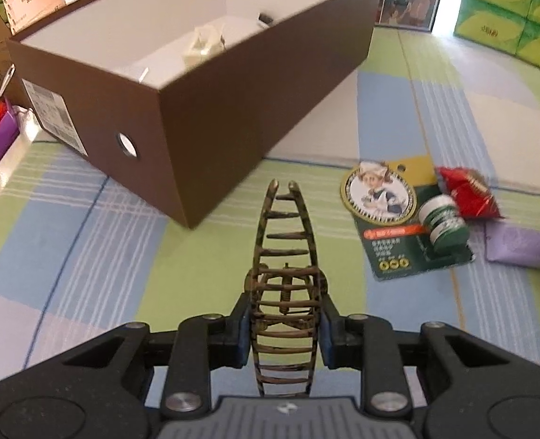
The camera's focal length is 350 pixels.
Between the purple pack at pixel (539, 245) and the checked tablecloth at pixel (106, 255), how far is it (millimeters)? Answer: Estimated: 351 millimeters.
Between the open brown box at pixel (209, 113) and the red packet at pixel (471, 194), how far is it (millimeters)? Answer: Estimated: 220 millimeters.
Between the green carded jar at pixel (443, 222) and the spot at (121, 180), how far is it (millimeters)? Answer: Estimated: 259 millimeters.
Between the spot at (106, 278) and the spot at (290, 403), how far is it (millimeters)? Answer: Estimated: 213 millimeters.
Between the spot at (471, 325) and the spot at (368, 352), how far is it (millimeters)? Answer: Estimated: 186 millimeters.
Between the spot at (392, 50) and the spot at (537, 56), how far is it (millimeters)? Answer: Estimated: 334 millimeters.
